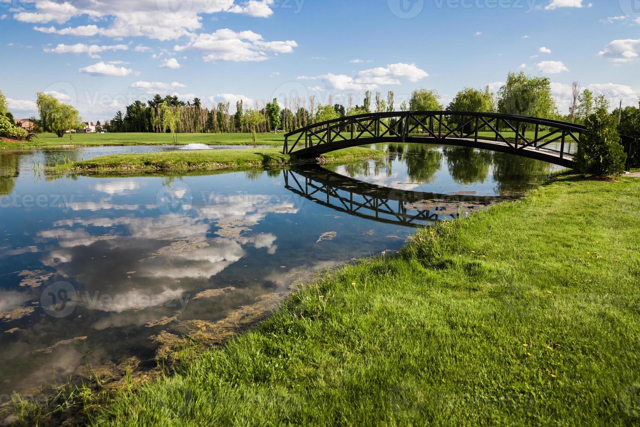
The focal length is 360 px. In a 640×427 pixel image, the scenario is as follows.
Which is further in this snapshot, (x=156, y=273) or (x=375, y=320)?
(x=156, y=273)

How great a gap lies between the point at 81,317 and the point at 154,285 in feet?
4.40

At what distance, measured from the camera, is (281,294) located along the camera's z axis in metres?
6.32

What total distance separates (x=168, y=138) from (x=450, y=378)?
60670mm

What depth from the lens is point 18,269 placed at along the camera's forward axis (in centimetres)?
746

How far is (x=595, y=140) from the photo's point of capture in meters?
14.3

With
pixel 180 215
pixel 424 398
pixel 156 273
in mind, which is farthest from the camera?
pixel 180 215

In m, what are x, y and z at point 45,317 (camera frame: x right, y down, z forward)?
(-4.35, 1.65, 5.67)

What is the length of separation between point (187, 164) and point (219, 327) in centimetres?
2105

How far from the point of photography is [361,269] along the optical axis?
654 centimetres

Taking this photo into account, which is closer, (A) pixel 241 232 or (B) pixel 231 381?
(B) pixel 231 381

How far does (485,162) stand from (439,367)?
29350 millimetres

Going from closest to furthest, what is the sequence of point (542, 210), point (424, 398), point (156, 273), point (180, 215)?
point (424, 398), point (156, 273), point (542, 210), point (180, 215)

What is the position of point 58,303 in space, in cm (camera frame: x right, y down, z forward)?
(-447, 154, 612)

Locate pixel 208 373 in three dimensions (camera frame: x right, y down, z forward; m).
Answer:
(-1.20, 1.72, 3.87)

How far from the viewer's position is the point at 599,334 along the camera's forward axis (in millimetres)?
3914

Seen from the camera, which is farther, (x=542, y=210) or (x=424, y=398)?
(x=542, y=210)

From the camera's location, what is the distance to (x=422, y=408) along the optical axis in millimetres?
3043

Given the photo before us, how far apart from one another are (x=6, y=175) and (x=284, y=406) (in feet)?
81.9

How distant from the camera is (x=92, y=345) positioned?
4945mm

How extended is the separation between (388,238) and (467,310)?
15.9ft

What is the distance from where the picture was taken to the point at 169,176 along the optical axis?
21.2 metres

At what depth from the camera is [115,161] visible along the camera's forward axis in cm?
2347
